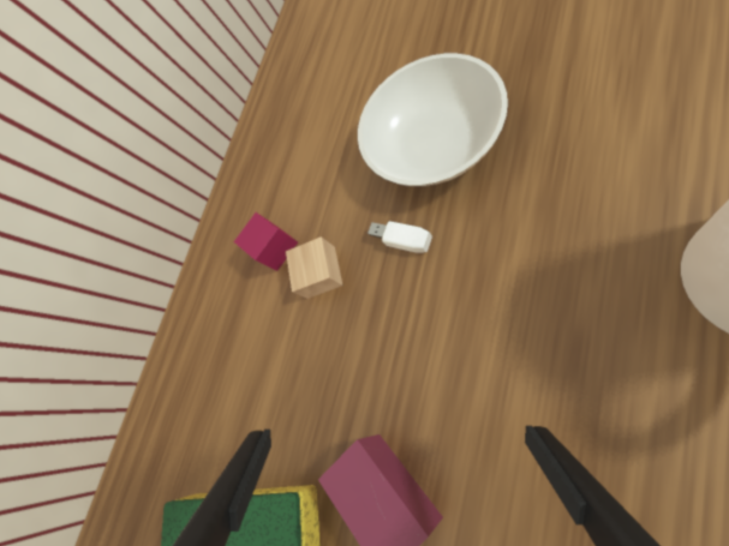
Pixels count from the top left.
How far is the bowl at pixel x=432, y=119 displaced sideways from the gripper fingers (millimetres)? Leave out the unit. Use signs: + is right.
+34
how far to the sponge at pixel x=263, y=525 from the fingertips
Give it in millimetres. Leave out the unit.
118
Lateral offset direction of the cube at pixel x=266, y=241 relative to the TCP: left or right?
left
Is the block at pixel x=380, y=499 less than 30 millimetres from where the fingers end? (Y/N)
N
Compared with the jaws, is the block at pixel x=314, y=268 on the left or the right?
left
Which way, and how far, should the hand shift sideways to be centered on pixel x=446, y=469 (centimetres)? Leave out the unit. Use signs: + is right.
+2.9
